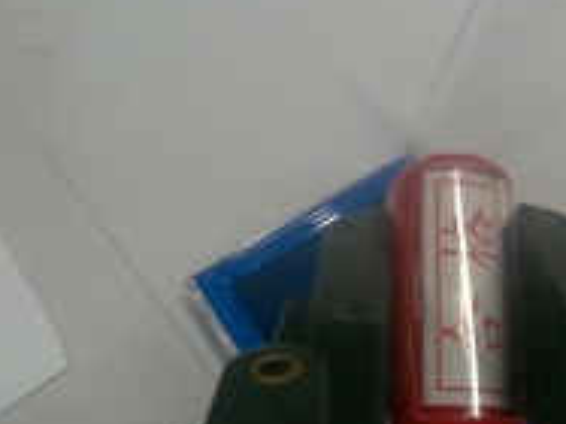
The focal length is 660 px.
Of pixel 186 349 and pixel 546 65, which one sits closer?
pixel 546 65

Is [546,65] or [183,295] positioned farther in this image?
[183,295]

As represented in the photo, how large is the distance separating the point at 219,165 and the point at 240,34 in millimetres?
69

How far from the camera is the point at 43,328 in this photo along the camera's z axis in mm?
224

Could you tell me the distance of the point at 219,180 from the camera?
0.812ft

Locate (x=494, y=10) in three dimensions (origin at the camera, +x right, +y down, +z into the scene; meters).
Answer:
(0.061, -0.058, 0.184)

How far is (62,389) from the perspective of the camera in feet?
0.693

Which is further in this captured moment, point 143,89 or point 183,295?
point 143,89

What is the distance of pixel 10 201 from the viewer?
25.3 centimetres

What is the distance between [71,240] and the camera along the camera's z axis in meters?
0.241

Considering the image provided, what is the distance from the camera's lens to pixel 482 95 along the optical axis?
8.29 inches

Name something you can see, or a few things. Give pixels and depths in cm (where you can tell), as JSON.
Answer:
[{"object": "blue ink pad case", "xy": [258, 265], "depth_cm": 20.8}, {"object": "red cylindrical stamp", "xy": [449, 298]}]

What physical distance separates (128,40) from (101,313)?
12.6cm

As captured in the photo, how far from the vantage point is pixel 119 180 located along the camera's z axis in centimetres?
25.3

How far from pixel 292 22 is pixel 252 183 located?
0.281 ft

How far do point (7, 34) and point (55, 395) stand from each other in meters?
0.167

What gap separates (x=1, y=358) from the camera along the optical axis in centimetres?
21.9

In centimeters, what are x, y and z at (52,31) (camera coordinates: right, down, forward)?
(-9.6, -7.7, 30.1)
